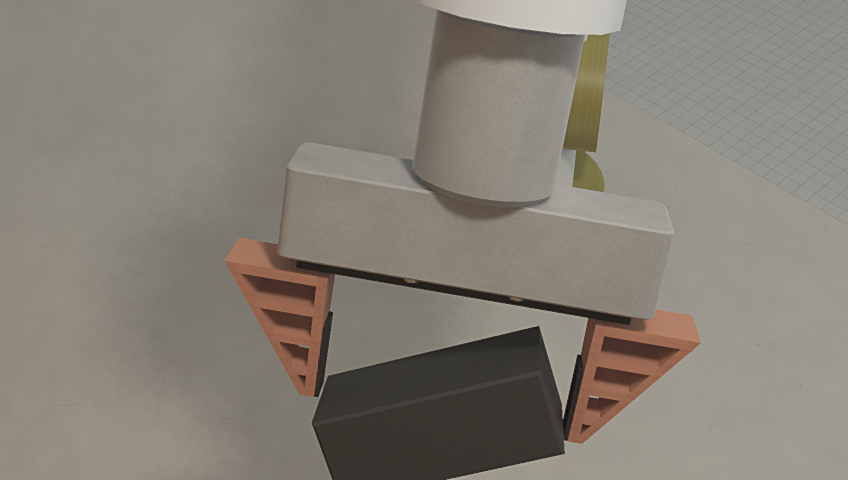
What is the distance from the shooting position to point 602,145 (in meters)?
0.968

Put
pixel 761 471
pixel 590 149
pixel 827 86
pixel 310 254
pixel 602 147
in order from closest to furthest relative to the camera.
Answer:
pixel 310 254 < pixel 761 471 < pixel 590 149 < pixel 602 147 < pixel 827 86

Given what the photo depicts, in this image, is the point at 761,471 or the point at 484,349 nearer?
the point at 484,349

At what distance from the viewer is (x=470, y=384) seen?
0.383 metres

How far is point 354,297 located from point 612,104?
30.5cm

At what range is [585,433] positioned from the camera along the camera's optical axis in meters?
0.397

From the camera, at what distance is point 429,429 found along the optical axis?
0.387 metres

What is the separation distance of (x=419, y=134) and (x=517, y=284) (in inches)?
2.20

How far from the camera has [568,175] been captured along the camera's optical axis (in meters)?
0.862

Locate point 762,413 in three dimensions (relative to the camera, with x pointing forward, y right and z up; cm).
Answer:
(77.2, 22.0, -11.3)

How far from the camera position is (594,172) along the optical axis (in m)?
0.891

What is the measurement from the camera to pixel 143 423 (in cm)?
77.0

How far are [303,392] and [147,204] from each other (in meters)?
0.555

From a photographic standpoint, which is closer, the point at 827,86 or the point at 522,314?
the point at 522,314

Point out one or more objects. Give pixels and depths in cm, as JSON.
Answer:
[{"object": "block", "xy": [443, 412], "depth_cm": 38.5}]

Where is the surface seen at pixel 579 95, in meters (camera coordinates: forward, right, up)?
(0.784, 0.103, 0.096)

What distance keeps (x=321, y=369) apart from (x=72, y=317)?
0.489 m

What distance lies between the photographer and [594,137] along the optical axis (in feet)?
2.627
